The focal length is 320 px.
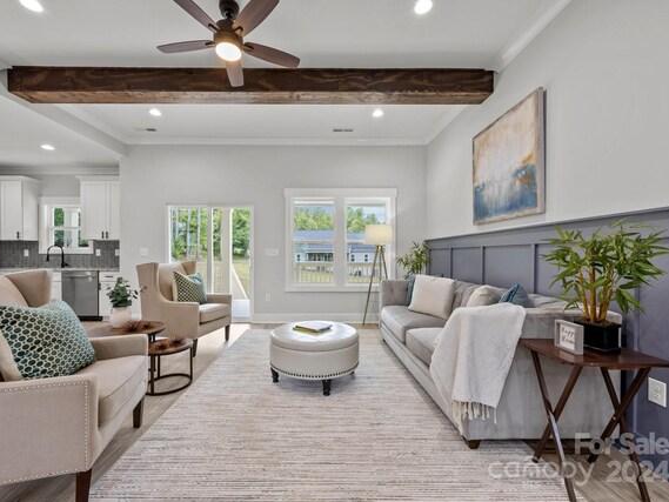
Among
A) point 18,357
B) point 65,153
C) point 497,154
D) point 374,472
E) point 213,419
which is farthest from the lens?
point 65,153

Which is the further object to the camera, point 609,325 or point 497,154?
point 497,154

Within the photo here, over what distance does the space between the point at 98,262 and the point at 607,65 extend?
23.6 feet

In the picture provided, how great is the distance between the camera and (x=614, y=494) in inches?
63.6

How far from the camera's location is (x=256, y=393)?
2.59m

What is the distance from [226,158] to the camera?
5.11 metres

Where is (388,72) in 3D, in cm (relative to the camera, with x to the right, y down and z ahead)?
(54, -181, 326)

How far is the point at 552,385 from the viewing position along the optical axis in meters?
1.93

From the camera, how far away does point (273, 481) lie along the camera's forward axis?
1623 millimetres

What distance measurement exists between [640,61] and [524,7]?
41.5 inches

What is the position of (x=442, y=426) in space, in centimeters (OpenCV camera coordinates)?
(72, 117, 218)

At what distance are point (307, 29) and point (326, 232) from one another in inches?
120

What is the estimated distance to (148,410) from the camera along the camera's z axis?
7.53ft

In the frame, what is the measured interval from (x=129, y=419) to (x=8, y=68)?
362cm

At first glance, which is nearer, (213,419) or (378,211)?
(213,419)

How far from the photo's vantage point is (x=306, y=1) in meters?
2.36

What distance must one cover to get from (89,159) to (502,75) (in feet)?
20.0

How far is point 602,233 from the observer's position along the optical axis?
2.12 metres

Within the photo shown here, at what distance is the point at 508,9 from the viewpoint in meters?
2.52

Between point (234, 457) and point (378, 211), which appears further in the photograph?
point (378, 211)

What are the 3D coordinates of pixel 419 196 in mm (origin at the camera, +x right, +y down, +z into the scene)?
(1371, -884, 5302)

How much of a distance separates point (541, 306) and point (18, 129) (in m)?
6.10

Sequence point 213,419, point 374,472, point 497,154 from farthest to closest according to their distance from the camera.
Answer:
1. point 497,154
2. point 213,419
3. point 374,472
